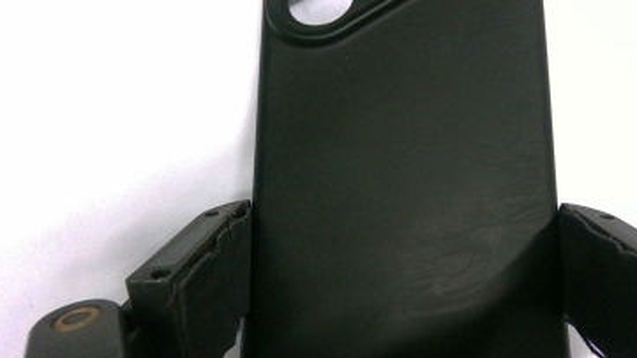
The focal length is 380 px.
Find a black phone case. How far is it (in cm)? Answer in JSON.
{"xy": [404, 325], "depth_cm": 8.3}
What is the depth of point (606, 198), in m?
0.105
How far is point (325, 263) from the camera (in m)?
0.085
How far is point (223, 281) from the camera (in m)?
0.074
